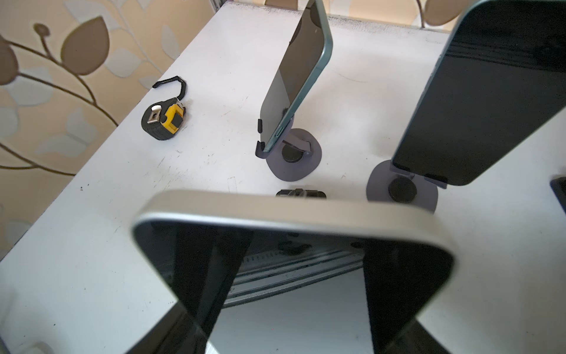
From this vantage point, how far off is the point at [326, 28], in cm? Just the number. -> 14.7
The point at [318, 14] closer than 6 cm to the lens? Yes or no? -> No
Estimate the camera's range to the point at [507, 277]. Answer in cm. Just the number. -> 20.8
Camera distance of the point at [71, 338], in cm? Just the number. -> 25.5
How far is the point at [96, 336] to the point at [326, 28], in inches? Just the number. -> 16.3
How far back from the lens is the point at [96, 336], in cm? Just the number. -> 25.1
